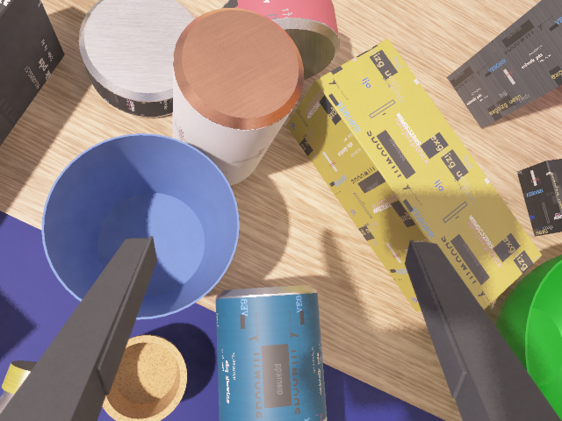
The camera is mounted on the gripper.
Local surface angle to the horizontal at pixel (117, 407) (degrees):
86
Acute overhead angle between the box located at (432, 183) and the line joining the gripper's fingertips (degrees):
53
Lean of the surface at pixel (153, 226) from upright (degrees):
90
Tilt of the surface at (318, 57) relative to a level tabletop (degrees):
90
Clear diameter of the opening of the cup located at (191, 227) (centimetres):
9
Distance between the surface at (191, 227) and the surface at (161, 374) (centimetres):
10
